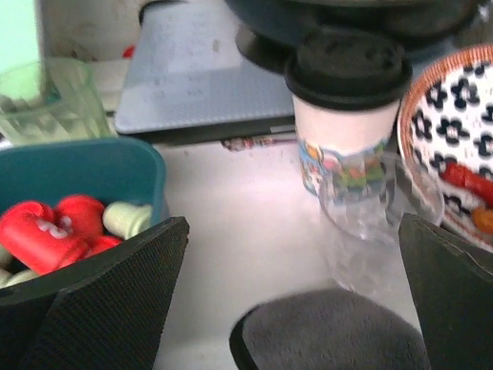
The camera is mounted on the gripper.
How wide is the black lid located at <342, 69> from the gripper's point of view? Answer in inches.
3.4 inches.
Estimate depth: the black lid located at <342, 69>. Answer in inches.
9.3 inches.
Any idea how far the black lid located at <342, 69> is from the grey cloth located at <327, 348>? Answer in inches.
6.4 inches.
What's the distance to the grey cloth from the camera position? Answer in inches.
7.3 inches.
